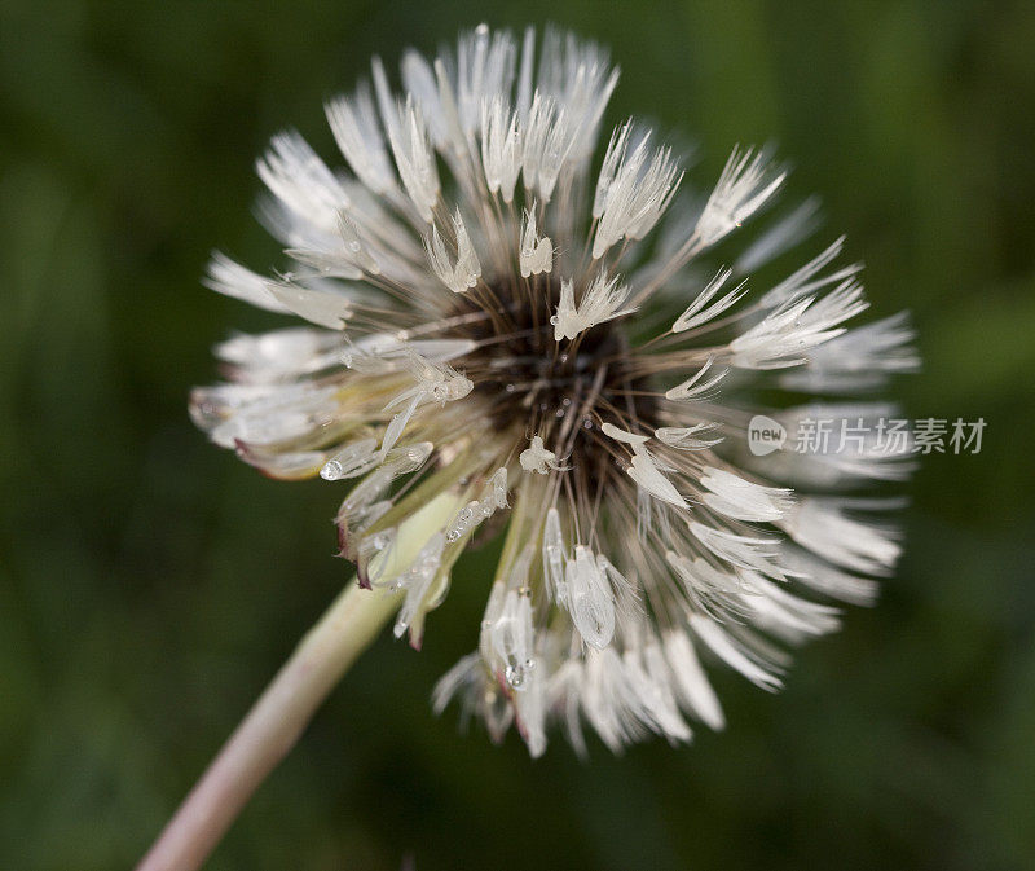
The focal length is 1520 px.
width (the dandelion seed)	4 centimetres
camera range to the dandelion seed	8 centimetres
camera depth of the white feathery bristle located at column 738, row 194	8 centimetres
